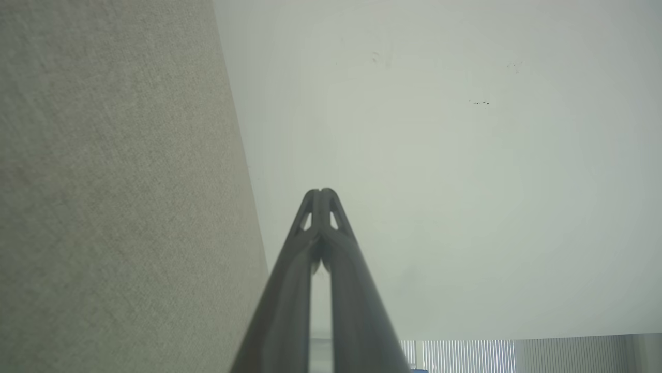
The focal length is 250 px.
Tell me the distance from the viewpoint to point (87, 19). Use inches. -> 5.3
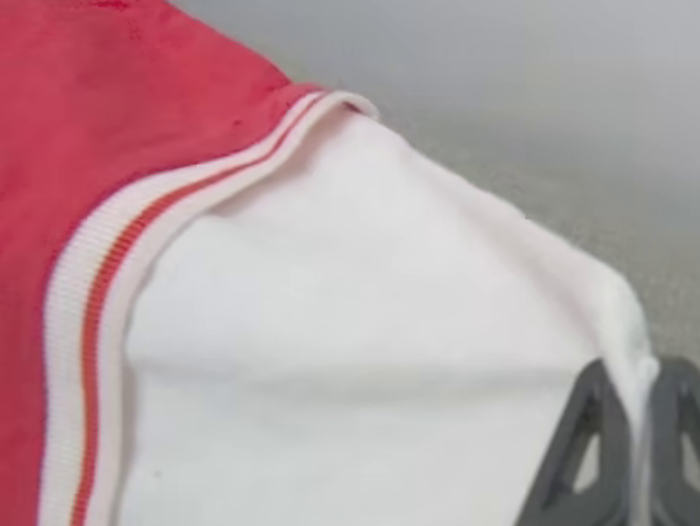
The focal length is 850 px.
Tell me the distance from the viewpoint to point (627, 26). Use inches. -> 17.5
